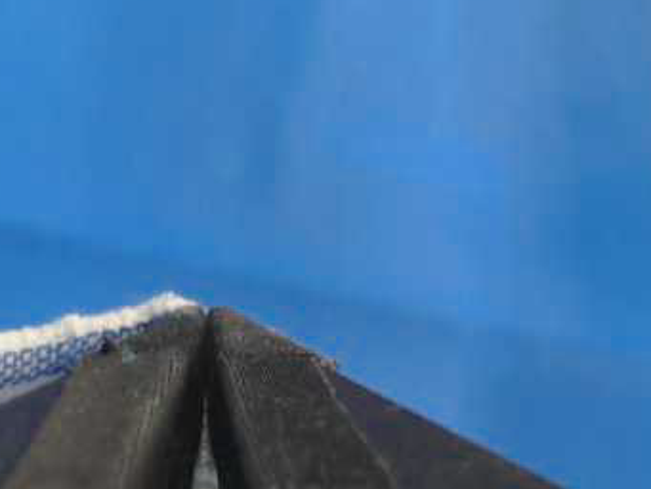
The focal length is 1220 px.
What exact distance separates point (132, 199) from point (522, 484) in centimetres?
22.5

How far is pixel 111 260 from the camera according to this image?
302mm

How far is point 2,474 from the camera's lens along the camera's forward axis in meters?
0.096

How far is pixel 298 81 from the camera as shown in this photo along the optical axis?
0.348 metres

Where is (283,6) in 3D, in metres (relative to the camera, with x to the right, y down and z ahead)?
(-0.012, -0.069, 0.355)

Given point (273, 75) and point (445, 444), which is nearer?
point (445, 444)

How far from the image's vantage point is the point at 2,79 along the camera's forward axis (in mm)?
308

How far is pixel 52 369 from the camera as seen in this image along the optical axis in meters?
0.169

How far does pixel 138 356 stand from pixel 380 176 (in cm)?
21.9

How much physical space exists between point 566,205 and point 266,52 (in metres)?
0.102

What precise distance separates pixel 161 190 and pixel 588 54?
15.9cm

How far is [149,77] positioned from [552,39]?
0.138 m

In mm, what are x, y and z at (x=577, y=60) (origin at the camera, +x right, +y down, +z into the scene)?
(79, -58, 397)

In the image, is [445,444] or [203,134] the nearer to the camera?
[445,444]

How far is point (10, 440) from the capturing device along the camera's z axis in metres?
0.105

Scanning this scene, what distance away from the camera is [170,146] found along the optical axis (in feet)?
1.058

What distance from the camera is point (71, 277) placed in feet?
0.969

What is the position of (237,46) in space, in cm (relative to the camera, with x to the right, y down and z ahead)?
(-2.5, -5.6, 34.3)

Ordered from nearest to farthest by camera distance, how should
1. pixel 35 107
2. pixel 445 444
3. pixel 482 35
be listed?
pixel 445 444
pixel 35 107
pixel 482 35

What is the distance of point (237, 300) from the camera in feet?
1.030

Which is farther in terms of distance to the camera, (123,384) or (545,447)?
(545,447)

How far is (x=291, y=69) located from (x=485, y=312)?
8.8 centimetres

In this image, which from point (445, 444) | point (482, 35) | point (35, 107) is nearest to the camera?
point (445, 444)
